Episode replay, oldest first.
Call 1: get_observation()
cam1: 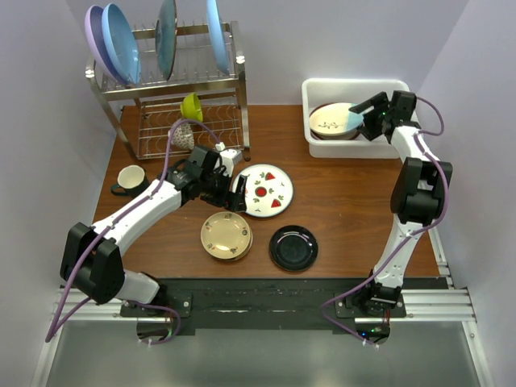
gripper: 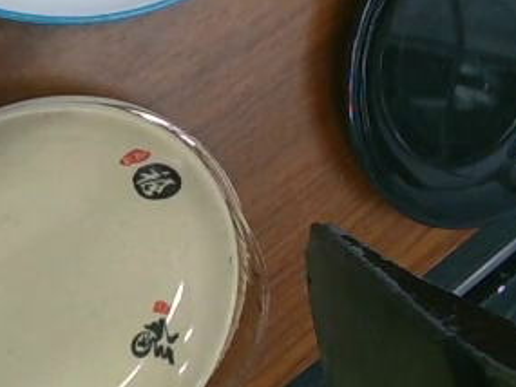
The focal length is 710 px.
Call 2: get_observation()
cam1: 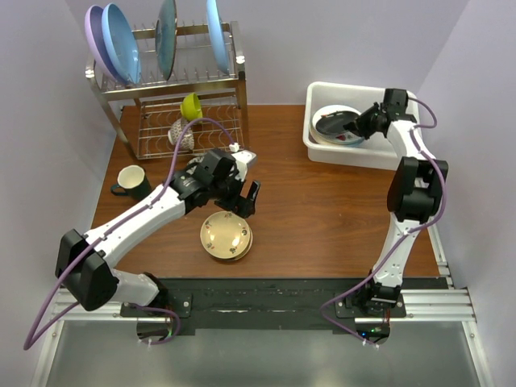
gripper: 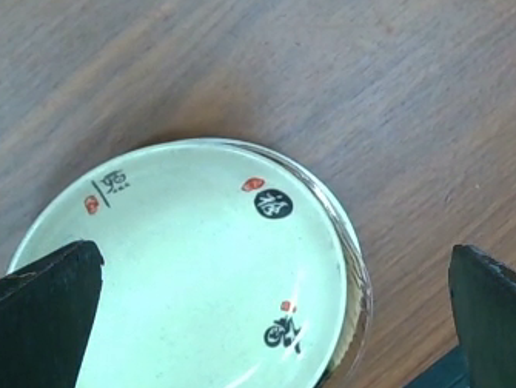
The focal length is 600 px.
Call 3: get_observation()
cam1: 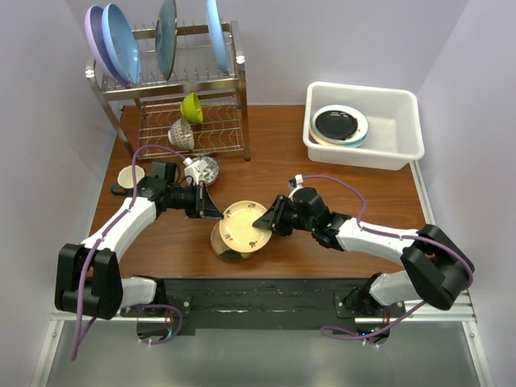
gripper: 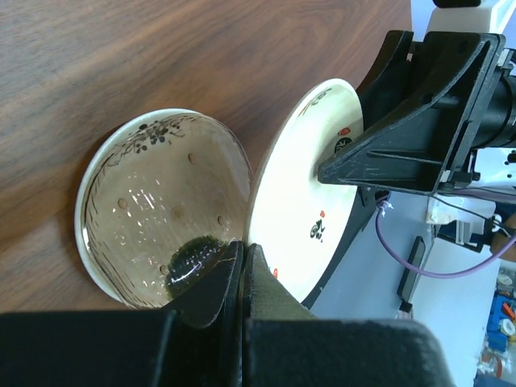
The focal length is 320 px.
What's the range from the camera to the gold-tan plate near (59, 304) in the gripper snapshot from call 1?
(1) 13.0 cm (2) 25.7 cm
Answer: 2
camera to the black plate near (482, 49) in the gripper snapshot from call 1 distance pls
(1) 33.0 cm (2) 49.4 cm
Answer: 1
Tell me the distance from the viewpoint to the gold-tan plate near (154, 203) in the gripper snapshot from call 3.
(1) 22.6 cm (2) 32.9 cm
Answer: 1
